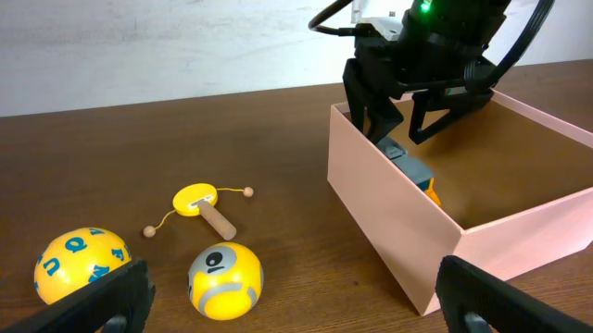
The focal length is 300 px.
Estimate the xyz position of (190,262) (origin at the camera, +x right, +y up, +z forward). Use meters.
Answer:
(-0.103, -0.091, 0.286)

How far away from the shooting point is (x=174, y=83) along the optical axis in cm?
56.6

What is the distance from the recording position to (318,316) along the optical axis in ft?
0.791

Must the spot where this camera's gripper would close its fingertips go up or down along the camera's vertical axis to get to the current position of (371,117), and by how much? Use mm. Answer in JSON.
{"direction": "up", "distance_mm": 75}

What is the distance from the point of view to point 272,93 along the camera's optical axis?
1.942 ft

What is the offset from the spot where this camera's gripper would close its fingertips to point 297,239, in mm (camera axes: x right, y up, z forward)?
(1, -39, 210)

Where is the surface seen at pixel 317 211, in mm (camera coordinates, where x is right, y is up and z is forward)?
(22, -49, 336)

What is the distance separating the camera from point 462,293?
82mm

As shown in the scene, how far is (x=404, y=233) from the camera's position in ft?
0.758

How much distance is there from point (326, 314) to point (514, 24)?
0.730 m

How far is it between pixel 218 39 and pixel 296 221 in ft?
1.269

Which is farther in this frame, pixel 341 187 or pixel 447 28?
pixel 341 187

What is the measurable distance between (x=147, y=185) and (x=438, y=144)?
1.232 ft

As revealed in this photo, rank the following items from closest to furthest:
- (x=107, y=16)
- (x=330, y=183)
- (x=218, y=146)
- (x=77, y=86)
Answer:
(x=330, y=183), (x=218, y=146), (x=107, y=16), (x=77, y=86)

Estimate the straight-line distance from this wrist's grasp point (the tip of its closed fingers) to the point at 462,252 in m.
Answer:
0.138

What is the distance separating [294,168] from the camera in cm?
39.8

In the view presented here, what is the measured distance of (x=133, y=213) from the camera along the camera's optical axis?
13.34 inches

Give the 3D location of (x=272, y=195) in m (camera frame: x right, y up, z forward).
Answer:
(-0.030, -0.034, 0.358)

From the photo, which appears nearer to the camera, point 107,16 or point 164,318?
point 164,318

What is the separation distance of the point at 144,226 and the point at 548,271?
39.7 cm

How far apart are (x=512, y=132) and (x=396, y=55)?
0.173 m

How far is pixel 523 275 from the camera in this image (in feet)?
0.870

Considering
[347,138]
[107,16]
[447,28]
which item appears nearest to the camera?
[447,28]

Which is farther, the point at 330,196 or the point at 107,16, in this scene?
the point at 107,16

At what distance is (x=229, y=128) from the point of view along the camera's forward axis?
1.602 ft

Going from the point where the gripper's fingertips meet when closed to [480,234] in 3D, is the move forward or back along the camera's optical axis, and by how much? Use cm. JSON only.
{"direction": "forward", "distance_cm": 8.2}

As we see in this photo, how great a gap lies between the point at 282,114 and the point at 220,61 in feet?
0.529
